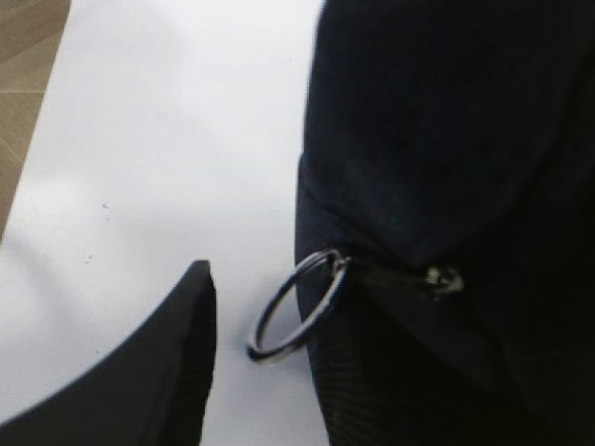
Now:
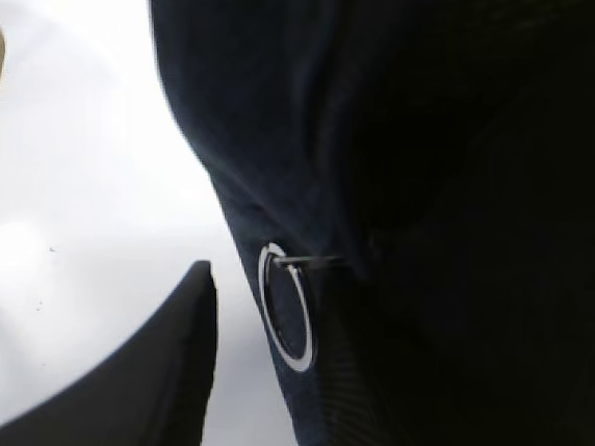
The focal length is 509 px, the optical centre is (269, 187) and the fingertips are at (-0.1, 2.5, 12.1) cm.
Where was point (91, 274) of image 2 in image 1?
[142, 235]
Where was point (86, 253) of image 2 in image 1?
[139, 214]
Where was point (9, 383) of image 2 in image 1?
[52, 329]
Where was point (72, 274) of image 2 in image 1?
[123, 233]
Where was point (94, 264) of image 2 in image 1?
[146, 226]
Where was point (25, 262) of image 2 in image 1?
[77, 215]
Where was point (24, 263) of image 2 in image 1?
[76, 216]
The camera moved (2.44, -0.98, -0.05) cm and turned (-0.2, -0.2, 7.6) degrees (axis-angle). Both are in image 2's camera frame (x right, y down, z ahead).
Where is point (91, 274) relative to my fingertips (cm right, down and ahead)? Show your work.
Same point in image 1: (142, 235)
Lens distortion: small
Without the rotation = (142, 235) rotated by (0.2, 0.2, -7.6) degrees = (151, 249)
Disparity in x = 151 − 91 = 60 px
Pixels from centre = 151 − 269 = -118 px
Depth = (focal length × move right − pixels from centre × move ahead) ÷ disparity = (509 × 2.44 − (-118) × (-0.05)) ÷ 60 = (1241.96 − 5.9) ÷ 60 = 1236.06 ÷ 60 = 20.6 cm
Right of the camera = (x − centre x) × depth ÷ focal length = (91 − 269) × 20.6 ÷ 509 = -7.2 cm
Down from the camera = (y − centre y) × depth ÷ focal length = (274 − 187) × 20.6 ÷ 509 = 3.5 cm
Offset = (right, down, depth) − fingertips = (-7.2, 3.5, 20.6) − (-0.1, 2.5, 12.1) = (-7.1, 1.0, 8.5) cm
Between the fingers? no
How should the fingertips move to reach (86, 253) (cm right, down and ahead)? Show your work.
Same point in image 1: (139, 214)
Lens distortion: small
Without the rotation = (139, 214) rotated by (0.2, 0.2, -7.6) degrees = (146, 229)
Disparity in x = 146 − 86 = 60 px
Pixels from centre = 146 − 269 = -123 px
Depth = (focal length × move right − pixels from centre × move ahead) ÷ disparity = (509 × 2.44 − (-123) × (-0.05)) ÷ 60 = (1241.96 − 6.15) ÷ 60 = 1235.81 ÷ 60 = 20.6 cm
Right of the camera = (x − centre x) × depth ÷ focal length = (86 − 269) × 20.6 ÷ 509 = -7.4 cm
Down from the camera = (y − centre y) × depth ÷ focal length = (253 − 187) × 20.6 ÷ 509 = 2.7 cm
Offset = (right, down, depth) − fingertips = (-7.4, 2.7, 20.6) − (-0.1, 2.5, 12.1) = (-7.3, 0.2, 8.5) cm
Between the fingers? no
